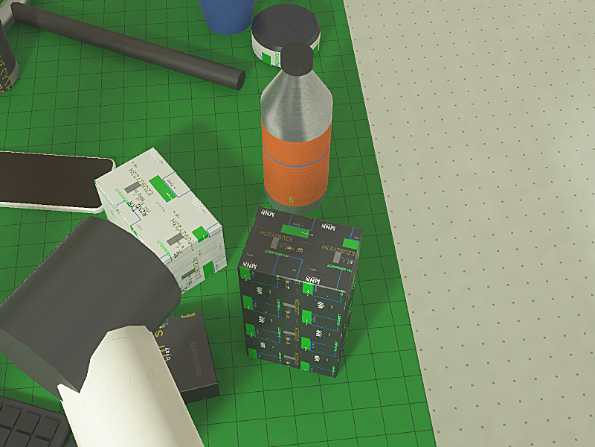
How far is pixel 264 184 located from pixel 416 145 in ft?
3.051

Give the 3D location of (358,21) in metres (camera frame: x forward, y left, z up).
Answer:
(1.957, -0.150, 0.494)

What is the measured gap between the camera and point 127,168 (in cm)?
80.3

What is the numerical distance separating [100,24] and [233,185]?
315mm

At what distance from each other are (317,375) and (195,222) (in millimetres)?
187

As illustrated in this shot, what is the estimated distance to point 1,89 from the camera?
947 mm

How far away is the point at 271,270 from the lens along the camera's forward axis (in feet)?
2.069

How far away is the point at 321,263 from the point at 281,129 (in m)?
0.172

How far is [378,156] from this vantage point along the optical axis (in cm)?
172.2

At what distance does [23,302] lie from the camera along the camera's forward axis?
1.101ft

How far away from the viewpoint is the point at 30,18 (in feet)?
3.293

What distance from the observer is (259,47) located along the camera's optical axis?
3.187 ft

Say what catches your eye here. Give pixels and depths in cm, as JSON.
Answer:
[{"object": "can", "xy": [283, 31], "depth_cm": 97.3}, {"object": "box", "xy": [163, 217], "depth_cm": 77.0}]

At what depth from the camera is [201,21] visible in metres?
1.033

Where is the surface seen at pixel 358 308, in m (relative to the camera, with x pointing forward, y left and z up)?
(0.802, -0.062, -0.085)

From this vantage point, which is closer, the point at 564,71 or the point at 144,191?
the point at 144,191

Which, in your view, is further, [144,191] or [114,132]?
[114,132]

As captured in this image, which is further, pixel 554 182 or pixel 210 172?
pixel 554 182
